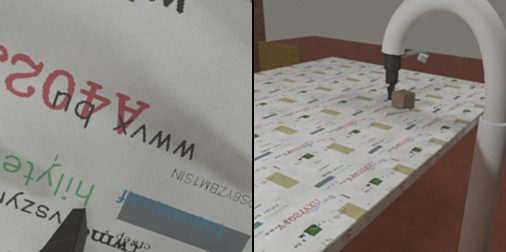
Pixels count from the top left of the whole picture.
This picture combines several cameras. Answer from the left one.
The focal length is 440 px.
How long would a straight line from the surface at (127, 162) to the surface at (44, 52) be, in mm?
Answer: 45 mm
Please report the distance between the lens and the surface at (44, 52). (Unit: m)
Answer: 0.137 m
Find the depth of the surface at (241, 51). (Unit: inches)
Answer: 5.3 in
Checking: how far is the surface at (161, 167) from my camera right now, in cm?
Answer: 15.0 cm
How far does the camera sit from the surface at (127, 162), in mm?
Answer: 150 mm
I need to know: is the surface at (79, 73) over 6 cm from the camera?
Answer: yes
